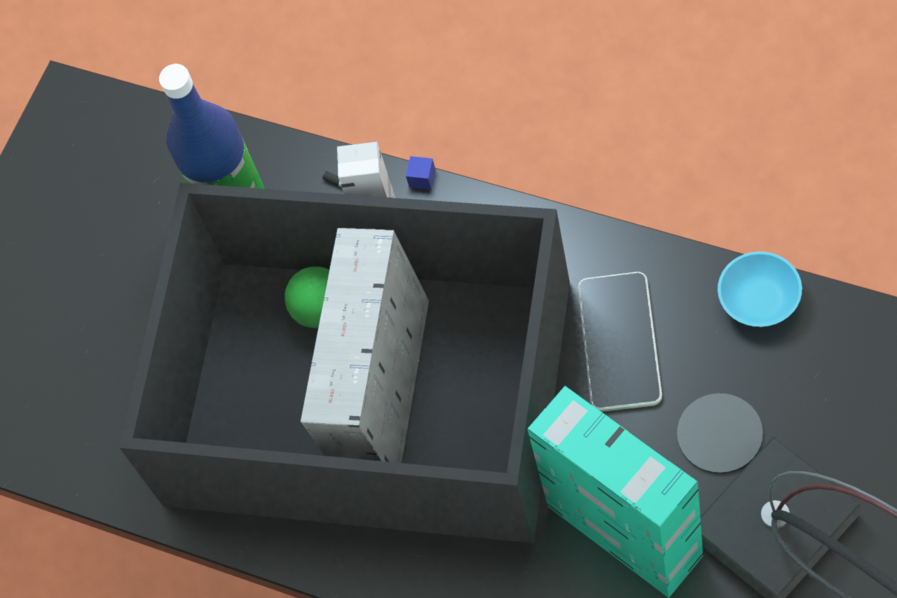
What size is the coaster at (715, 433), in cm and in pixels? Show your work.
Actual size ≈ 8.7 cm
Edges: (677, 433), (762, 433)
Size in the image = 762 - 677 = 85 px
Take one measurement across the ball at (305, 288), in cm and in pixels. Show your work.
Actual size ≈ 6.2 cm
Edges: (299, 323), (310, 266)
Size in the image = √((310 - 299)² + (323 - 266)²) = 58 px
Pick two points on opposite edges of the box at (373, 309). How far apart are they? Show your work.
Actual size ≈ 23.5 cm
Edges: (348, 457), (387, 229)
Size in the image = √((387 - 348)² + (457 - 229)²) = 231 px
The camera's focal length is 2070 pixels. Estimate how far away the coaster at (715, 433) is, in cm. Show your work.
Distance = focal length · actual size / size in the image = 2070 · 8.7 / 85 = 211.9 cm
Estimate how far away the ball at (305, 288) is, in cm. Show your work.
Distance = focal length · actual size / size in the image = 2070 · 6.2 / 58 = 221.3 cm
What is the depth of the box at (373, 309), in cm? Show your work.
Distance = focal length · actual size / size in the image = 2070 · 23.5 / 231 = 210.6 cm
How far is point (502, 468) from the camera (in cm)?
216.7
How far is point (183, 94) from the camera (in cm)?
208.2
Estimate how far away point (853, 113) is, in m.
3.148
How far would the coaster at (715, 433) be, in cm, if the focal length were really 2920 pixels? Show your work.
Distance = focal length · actual size / size in the image = 2920 · 8.7 / 85 = 298.9 cm
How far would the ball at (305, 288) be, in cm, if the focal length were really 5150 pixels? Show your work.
Distance = focal length · actual size / size in the image = 5150 · 6.2 / 58 = 550.5 cm
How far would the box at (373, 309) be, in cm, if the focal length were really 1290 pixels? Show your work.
Distance = focal length · actual size / size in the image = 1290 · 23.5 / 231 = 131.2 cm
